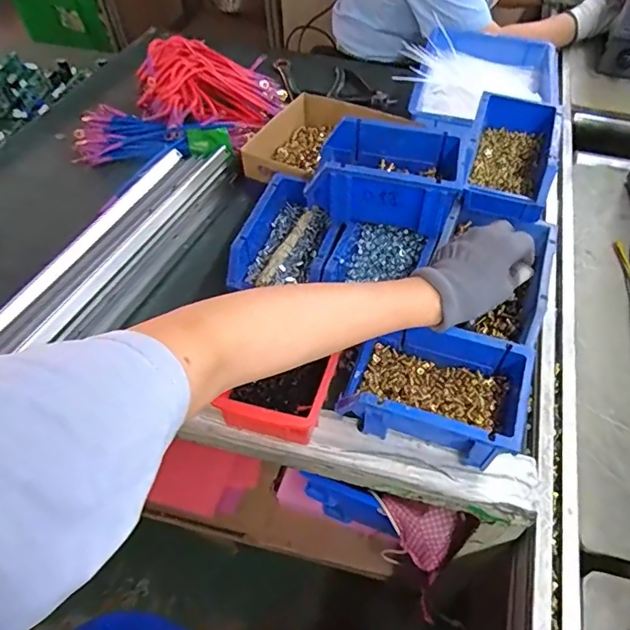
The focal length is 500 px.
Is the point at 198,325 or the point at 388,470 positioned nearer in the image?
the point at 198,325

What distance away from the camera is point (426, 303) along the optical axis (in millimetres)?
423

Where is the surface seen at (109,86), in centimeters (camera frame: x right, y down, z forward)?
(-33.6, -37.7, 87.5)

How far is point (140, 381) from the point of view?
0.903 feet

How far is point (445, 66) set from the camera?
773 millimetres

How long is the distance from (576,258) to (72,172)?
27.46 inches

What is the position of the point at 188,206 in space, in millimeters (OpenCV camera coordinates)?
(-154, -134, 640)

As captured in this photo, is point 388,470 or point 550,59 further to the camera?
point 550,59

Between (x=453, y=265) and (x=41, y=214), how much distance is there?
0.513 m

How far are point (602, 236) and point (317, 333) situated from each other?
0.506 metres

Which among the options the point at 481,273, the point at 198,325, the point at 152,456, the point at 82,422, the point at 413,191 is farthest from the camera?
the point at 413,191

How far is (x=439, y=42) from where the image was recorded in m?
0.826

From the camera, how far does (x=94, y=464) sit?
24.3 centimetres

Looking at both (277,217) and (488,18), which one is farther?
(488,18)

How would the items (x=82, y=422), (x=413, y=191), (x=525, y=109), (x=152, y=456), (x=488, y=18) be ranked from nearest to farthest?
(x=82, y=422) < (x=152, y=456) < (x=413, y=191) < (x=525, y=109) < (x=488, y=18)

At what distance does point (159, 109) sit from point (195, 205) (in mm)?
186

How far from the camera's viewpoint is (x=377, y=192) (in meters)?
0.511

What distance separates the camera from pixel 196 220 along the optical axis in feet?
2.091

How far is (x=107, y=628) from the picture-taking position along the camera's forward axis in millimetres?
436

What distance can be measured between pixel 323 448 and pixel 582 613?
260 millimetres

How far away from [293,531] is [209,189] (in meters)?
0.522

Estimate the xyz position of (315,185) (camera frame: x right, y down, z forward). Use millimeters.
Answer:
(2, -133, 519)

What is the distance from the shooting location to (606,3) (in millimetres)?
976
